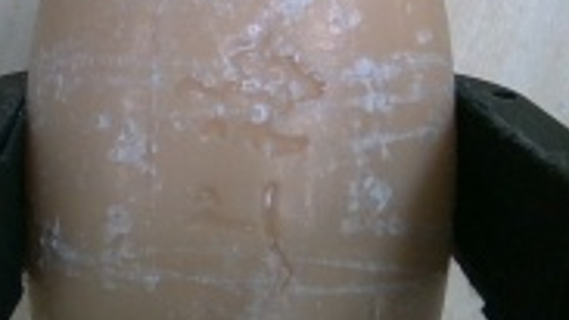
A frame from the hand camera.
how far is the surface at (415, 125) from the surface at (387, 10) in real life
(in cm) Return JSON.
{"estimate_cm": 1.4}
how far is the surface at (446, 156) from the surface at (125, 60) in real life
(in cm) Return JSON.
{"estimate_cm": 4.2}
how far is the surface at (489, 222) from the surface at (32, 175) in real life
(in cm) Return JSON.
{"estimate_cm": 5.6}
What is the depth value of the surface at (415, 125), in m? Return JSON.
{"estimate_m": 0.083}
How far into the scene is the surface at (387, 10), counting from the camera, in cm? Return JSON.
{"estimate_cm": 8.0}
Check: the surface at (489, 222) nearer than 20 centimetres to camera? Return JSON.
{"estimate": true}
